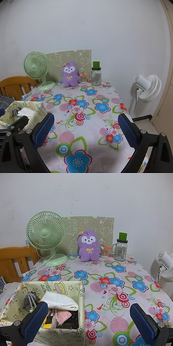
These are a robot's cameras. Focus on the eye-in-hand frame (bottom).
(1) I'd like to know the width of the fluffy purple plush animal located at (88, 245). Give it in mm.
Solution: 126 millimeters, roughly.
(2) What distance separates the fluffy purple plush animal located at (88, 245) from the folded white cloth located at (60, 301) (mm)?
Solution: Looks like 447 millimeters.
